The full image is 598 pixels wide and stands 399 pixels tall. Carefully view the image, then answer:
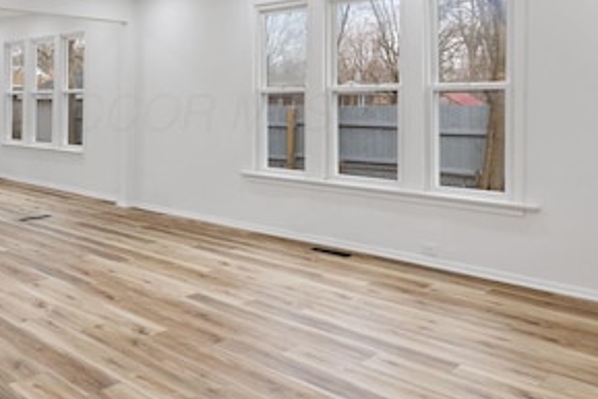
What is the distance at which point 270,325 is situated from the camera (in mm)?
3557

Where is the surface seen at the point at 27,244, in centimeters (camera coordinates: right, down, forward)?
(-239, 40, 505)

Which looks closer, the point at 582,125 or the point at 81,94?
the point at 582,125

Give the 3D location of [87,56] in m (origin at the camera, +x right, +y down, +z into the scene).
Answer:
(-2.82, -1.90, 7.46)

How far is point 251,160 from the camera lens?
19.5 ft

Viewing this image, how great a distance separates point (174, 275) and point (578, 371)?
2.50 m

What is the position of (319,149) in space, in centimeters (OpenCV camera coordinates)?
(16, -47, 547)

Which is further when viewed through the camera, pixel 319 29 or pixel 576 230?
pixel 319 29

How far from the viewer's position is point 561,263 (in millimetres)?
4396

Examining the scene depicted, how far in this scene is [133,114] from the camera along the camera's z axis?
6908mm

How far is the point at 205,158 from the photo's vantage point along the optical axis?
633 centimetres

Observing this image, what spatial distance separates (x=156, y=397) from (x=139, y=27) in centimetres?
517

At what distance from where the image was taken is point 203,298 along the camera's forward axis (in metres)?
3.94

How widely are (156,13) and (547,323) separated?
4.94 meters

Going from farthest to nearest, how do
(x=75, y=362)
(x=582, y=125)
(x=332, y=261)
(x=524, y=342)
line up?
(x=332, y=261)
(x=582, y=125)
(x=524, y=342)
(x=75, y=362)

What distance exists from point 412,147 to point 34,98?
613 centimetres

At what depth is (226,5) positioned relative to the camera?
19.4 feet

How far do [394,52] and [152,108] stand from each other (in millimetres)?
3042

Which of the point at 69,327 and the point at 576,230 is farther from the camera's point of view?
the point at 576,230

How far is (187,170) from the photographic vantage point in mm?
6528

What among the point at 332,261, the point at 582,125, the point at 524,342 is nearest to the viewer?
the point at 524,342

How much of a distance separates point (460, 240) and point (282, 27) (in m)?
2.55

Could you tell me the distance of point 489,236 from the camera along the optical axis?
15.3ft
